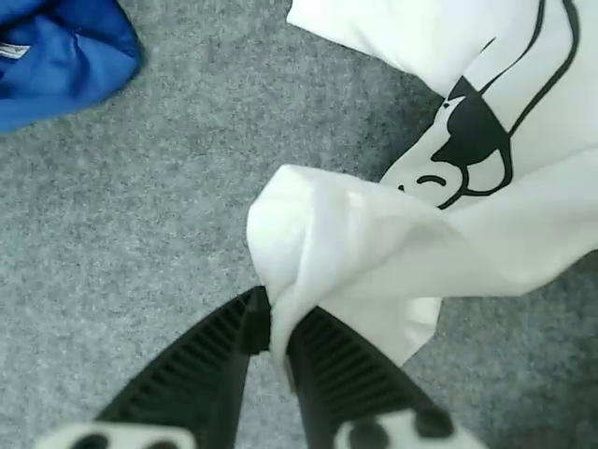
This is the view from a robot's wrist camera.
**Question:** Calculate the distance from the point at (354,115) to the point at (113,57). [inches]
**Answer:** 4.4 inches

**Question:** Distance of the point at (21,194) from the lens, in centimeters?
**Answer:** 21.4 centimeters

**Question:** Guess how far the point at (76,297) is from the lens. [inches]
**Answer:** 8.6 inches

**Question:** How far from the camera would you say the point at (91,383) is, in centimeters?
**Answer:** 22.5 centimeters

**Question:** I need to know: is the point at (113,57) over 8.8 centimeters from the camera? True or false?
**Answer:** true

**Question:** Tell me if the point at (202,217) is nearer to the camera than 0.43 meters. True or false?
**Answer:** true

